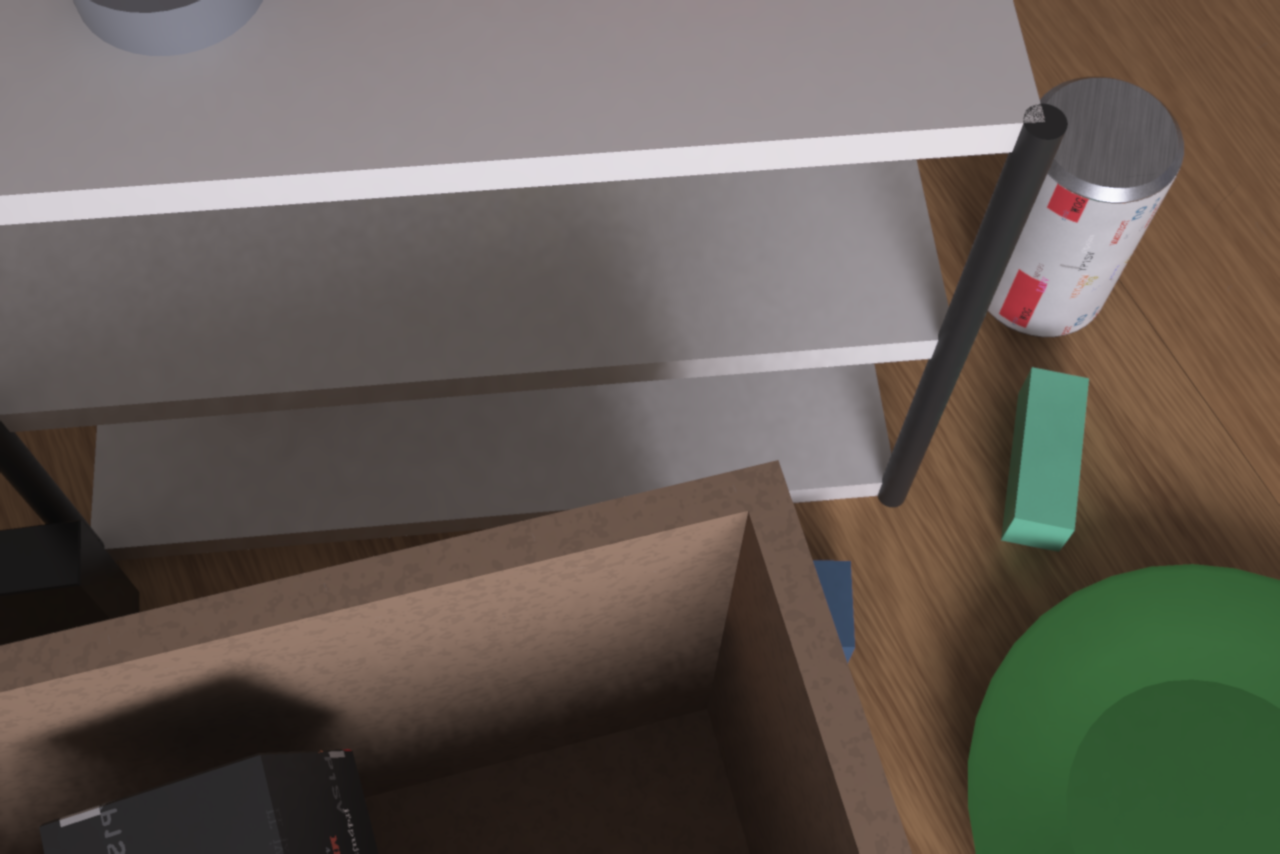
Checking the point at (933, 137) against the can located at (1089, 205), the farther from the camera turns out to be the can located at (1089, 205).
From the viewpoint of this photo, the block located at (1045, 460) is 68.2 centimeters away.
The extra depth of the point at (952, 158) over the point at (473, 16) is 31.9 centimeters.
